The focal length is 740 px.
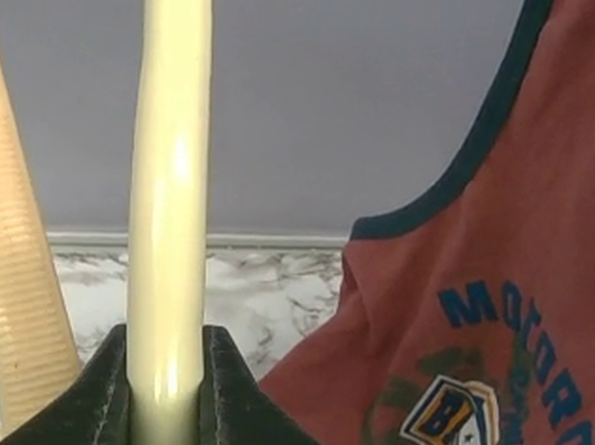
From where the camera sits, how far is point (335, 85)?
611mm

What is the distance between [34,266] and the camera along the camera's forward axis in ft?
0.51

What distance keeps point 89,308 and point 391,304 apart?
310 millimetres

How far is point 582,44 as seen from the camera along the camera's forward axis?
0.33 metres

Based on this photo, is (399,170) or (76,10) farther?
(399,170)

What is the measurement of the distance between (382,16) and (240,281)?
0.912 feet

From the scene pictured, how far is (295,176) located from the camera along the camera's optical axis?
69.2 cm

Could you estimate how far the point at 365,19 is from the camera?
56.3 centimetres

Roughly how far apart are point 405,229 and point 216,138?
0.25 meters

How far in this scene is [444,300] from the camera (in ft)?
1.46

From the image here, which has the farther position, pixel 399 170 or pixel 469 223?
pixel 399 170

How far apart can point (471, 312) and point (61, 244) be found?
0.41 m

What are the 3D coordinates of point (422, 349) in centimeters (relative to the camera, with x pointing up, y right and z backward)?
(-7.9, 7.5, -46.7)

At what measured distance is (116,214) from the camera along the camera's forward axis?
704 millimetres

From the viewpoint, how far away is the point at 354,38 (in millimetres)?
575

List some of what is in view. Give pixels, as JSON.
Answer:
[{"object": "pale cream hanger", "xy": [170, 129]}]

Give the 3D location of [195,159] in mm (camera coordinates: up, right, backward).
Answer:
(10, -16, -117)

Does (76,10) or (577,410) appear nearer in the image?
(577,410)
